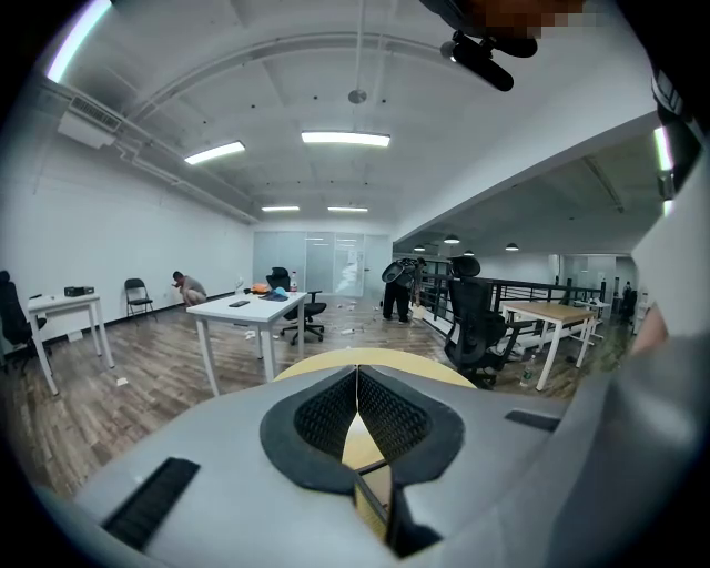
dist pixel (245, 237) to pixel (396, 192)? Report lengths in metres. 5.85 meters
Give a pixel on a white table, and its distance along the optical axis in metres. (Use missing if it's out of view.) (249, 311), 0.92 meters
Looking at this photo, would you say pixel (211, 372) is nearer to the camera than pixel (301, 286)? yes
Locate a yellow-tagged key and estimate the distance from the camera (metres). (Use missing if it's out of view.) missing
